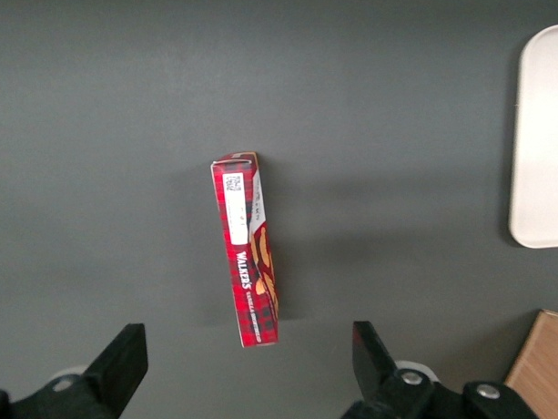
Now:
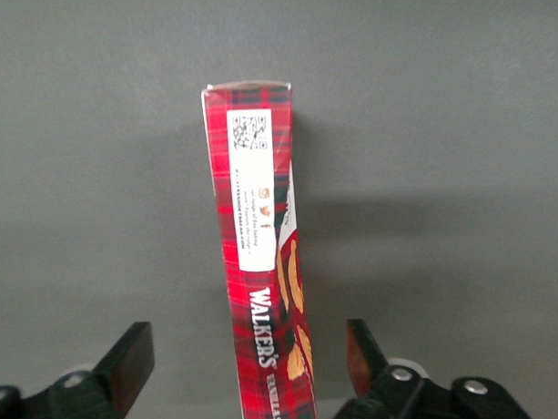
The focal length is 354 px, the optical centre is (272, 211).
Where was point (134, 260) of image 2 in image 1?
[172, 241]
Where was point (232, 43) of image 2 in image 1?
[224, 117]
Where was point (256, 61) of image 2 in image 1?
[238, 127]
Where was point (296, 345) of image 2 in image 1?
[260, 279]
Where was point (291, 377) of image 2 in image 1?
[258, 293]
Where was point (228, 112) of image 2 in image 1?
[223, 174]
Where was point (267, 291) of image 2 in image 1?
[244, 252]
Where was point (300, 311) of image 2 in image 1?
[267, 266]
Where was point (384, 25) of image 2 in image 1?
[309, 106]
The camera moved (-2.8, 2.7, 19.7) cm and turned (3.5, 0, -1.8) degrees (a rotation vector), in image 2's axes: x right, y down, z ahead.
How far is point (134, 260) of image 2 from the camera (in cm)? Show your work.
Match in image 1: (172, 241)
Lens distortion: small
Corrected for the turn = (172, 241) rotated by (-3.5, 0, 1.8) degrees = (170, 260)
Disparity in x = 170 - 134 = 36 px
Pixels from centre = 170 - 272 = -102 px
Depth = (focal length × move right - pixels from centre × move ahead) / disparity = (354 × (-2.8) - (-102) × 19.7) / 36 = (-991.2 - (-2009.4)) / 36 = 1018.2 / 36 = 28.3 cm
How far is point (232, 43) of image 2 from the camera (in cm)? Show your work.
Match in image 1: (224, 117)
Lens distortion: small
Corrected for the turn = (224, 117) rotated by (-3.5, 0, 1.8) degrees = (227, 138)
Disparity in y = 138 - 43 = 95 px
Pixels from centre = 138 - 211 = -73 px
Depth = (focal length × move down - pixels from centre × move ahead) / disparity = (354 × 2.7 - (-73) × 19.7) / 95 = (955.8 - (-1438.1)) / 95 = 2393.9 / 95 = 25.2 cm
